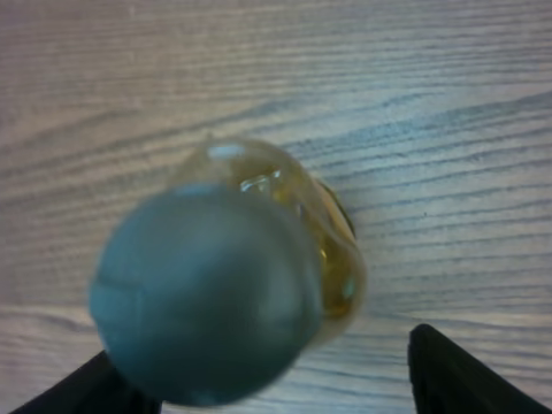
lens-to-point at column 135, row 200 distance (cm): 22.8
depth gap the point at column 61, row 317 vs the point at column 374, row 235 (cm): 3.3
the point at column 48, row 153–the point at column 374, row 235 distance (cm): 20.4
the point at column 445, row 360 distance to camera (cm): 7.2
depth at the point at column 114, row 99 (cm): 23.1
